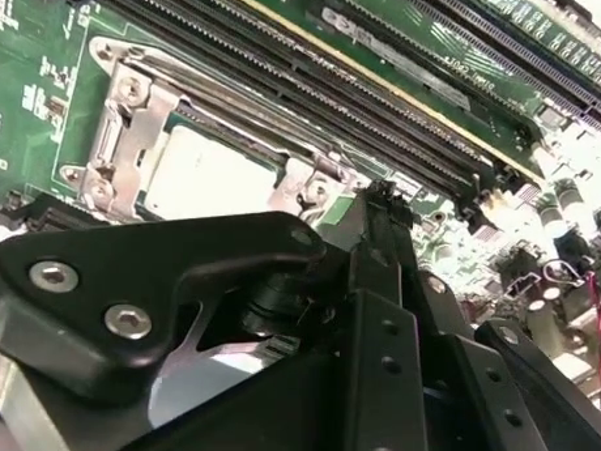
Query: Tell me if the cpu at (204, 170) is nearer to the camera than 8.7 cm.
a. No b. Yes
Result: a
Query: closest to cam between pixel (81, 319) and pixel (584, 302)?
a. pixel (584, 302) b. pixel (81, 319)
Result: b
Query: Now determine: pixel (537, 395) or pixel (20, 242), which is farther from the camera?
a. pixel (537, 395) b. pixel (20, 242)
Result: a
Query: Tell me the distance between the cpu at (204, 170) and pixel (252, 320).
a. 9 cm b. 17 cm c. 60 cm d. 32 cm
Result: a
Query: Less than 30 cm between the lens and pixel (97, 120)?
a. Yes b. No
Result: a
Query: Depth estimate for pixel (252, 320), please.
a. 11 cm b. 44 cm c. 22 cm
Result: a
